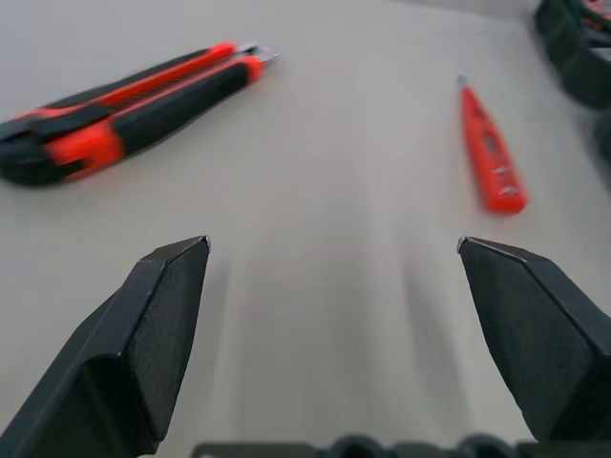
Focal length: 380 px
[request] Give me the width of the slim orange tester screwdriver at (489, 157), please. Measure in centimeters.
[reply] 1.9
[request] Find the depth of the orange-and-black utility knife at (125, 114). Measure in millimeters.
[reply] 158
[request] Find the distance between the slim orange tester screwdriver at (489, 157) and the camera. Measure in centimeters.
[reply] 17.7
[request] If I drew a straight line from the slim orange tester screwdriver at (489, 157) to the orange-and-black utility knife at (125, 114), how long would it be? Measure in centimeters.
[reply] 16.4
